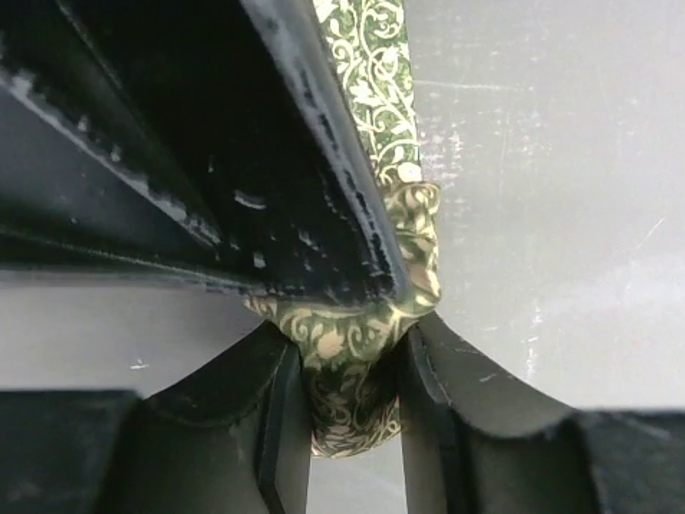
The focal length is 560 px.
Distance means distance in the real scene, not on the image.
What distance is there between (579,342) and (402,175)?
0.247 ft

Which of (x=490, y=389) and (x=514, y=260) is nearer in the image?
(x=490, y=389)

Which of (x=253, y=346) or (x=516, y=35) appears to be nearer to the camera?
(x=253, y=346)

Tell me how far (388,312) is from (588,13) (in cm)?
9.4

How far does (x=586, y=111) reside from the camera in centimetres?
14.4

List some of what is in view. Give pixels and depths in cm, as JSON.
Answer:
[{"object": "necktie", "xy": [375, 66], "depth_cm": 13.2}]

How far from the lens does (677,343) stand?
16.6 centimetres

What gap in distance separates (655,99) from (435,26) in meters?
0.062

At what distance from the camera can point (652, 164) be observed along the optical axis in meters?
0.149

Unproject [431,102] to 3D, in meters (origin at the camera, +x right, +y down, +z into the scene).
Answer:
(0.023, -0.040, 0.141)

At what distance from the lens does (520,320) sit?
0.529 ft

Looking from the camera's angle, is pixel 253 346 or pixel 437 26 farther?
pixel 437 26

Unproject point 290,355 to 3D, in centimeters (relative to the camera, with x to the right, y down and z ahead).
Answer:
(-0.9, 1.7, 9.9)

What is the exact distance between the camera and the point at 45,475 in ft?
0.107

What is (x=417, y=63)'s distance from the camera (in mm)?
138

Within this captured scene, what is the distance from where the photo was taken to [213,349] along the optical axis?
160 mm

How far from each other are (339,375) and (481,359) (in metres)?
0.030

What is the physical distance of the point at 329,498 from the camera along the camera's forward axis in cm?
17.8
